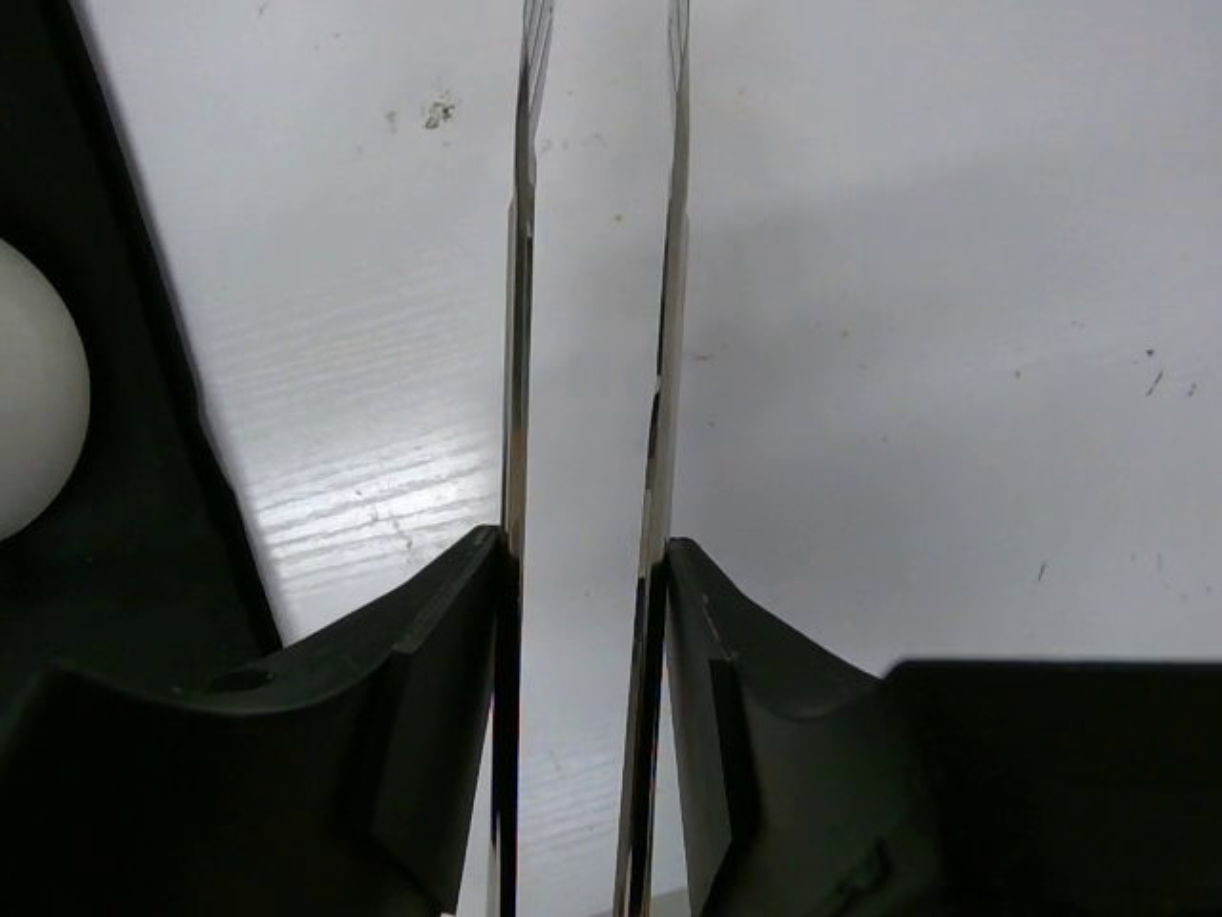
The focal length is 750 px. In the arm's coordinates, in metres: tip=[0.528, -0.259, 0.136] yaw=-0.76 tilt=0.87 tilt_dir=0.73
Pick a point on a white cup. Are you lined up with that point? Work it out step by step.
White cup: pixel (29, 411)
Going straight down, the gripper lands at: (566, 506)
Offset right in the picture: about -0.149 m
Offset up in the picture: about 0.029 m
Picture right, in the arm's axes = (cos(yaw), sin(yaw)) = (cos(-0.76), sin(-0.76)) = (0.725, -0.689)
Picture up, in the arm's axes = (-sin(yaw), cos(yaw)) = (0.689, 0.725)
Move = offset right * picture right + offset up * picture up = -0.149 * (0.725, -0.689) + 0.029 * (0.689, 0.725) = (-0.088, 0.124) m
New position = tip + move = (0.528, -0.259) + (-0.088, 0.124) = (0.440, -0.135) m
Distance to move = sqrt((-0.088)^2 + 0.124^2) = 0.152 m
Lined up (within 0.02 m)? 0.152 >= 0.02, so no
